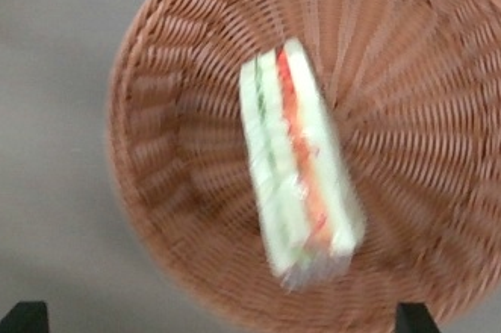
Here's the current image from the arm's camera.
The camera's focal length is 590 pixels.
**For alignment with the basket at 450,56, would you move the gripper left or right?**
right

**What is the lateral distance, with direction, from the gripper tips to the sandwich at 300,167? (in inches)**
right: 1.2 inches

**Approach-axis distance from fingertips to the basket at 450,56, please. (in inches)**
9.8 inches

**Determine, in the wrist camera frame, whether the TCP must shift up or down to point straight at the basket at 450,56.**
up

**Forward distance along the approach axis, fingertips to the sandwich at 300,167? (in inches)**
6.9 inches

